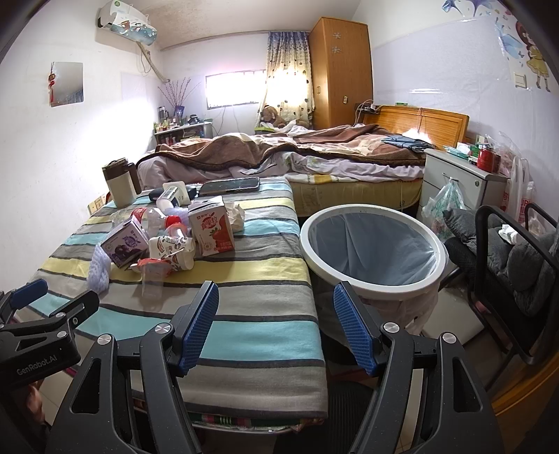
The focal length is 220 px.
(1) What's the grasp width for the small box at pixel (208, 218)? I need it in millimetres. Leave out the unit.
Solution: 52
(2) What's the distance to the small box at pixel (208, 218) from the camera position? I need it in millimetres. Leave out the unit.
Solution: 271
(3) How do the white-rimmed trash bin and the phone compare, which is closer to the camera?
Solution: white-rimmed trash bin
